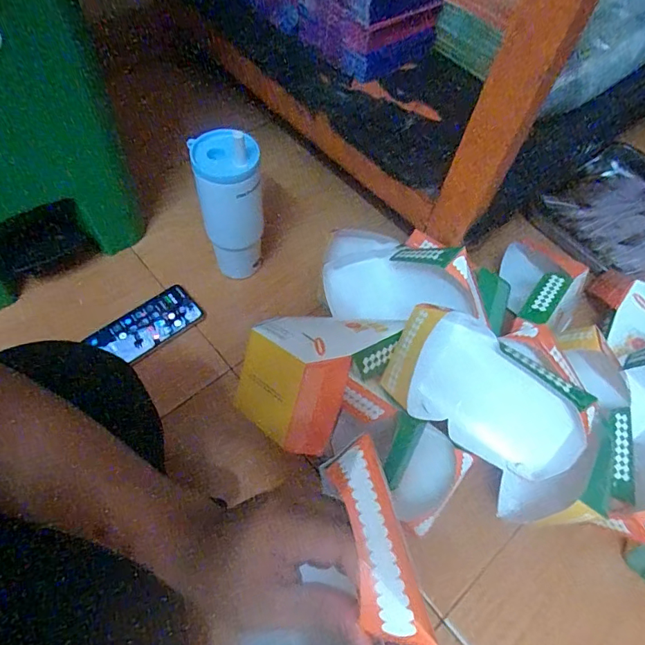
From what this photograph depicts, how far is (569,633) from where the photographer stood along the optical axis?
21.92 inches

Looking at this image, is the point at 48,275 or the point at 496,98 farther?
the point at 48,275

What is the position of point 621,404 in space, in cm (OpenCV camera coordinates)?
(35.1, 9.6, 54.0)

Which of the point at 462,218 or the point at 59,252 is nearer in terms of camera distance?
the point at 462,218

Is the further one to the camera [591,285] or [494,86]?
[591,285]

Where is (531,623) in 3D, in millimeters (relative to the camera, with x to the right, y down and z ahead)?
(252, 363, 555)

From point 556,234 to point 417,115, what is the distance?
0.321 m

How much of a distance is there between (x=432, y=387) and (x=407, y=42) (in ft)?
1.971

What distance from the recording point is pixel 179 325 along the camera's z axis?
681 mm

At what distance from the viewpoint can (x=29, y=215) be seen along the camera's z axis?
0.623 meters

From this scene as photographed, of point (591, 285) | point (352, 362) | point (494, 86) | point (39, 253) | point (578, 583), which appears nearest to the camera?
point (352, 362)

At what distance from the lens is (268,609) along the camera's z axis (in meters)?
0.244

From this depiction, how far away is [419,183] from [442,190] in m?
0.281

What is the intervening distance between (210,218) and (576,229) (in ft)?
2.005

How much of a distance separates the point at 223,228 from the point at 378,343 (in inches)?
11.85

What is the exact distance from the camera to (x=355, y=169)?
862 millimetres

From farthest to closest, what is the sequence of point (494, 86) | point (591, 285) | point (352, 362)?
1. point (591, 285)
2. point (494, 86)
3. point (352, 362)

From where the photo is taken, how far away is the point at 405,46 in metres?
0.790

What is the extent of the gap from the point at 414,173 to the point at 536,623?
0.724m

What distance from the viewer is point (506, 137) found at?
555 millimetres

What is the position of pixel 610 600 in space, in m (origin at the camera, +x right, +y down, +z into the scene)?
(0.355, 0.343, 0.568)

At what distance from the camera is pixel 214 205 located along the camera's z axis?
59.2 centimetres

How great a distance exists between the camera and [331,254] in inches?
25.29
